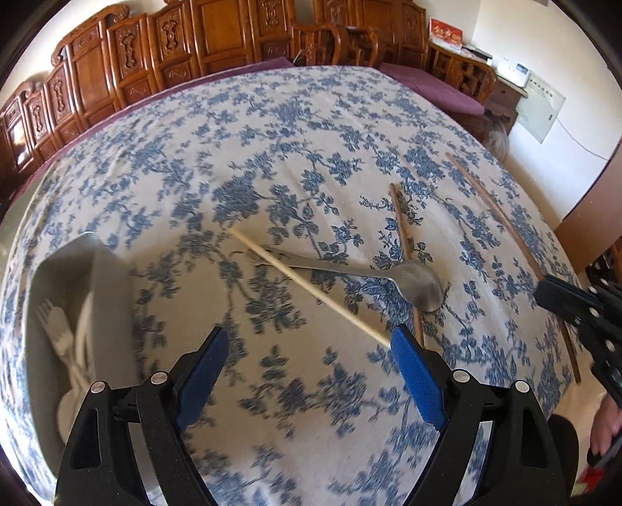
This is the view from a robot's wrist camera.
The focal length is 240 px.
Taking depth into account, the grey metal tray at pixel (110, 299) and the metal spoon at pixel (421, 286) are 0.24 metres apart.
In this image, the depth of the metal spoon at pixel (421, 286) is roughly 0.17 metres.
In camera coordinates, the spot at pixel (230, 102) has a depth of 0.34 metres.
Judging by eye, the pale chopstick at pixel (306, 286) is 0.17 metres from the camera.
The distance between the camera and the grey metal tray at pixel (110, 299) comes out to 0.13 metres.
Measured from the camera, the spot at pixel (367, 223) is 0.21 metres away.
